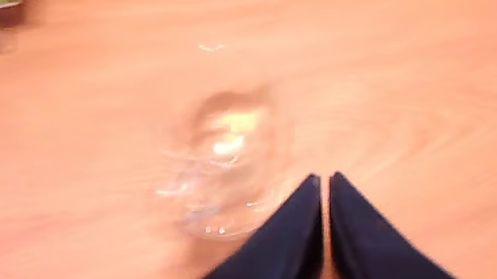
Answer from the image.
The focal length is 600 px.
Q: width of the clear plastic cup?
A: 7.2cm
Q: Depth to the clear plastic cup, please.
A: 38.7cm
